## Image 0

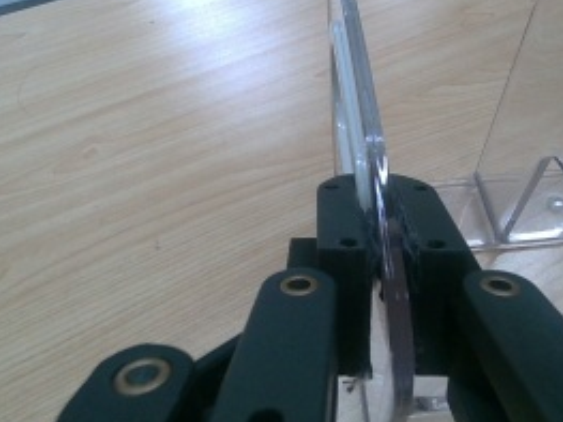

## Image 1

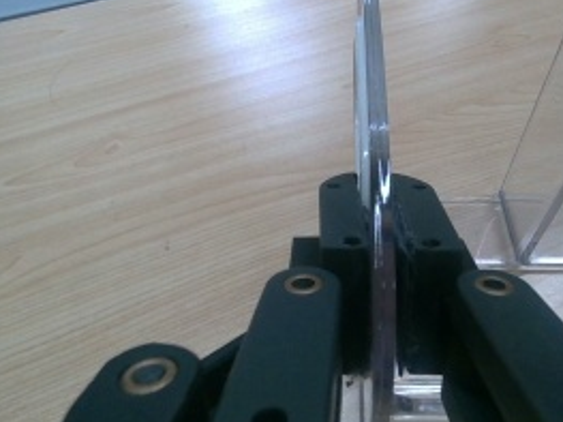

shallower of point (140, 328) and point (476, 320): Point (476, 320)
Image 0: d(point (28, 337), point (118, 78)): 19.3 cm
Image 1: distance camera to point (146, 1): 42.6 cm
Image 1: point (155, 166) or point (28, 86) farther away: Point (28, 86)
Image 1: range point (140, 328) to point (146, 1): 31.5 cm
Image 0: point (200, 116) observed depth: 31.5 cm
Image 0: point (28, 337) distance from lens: 23.5 cm
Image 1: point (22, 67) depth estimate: 37.7 cm
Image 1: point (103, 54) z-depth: 37.7 cm
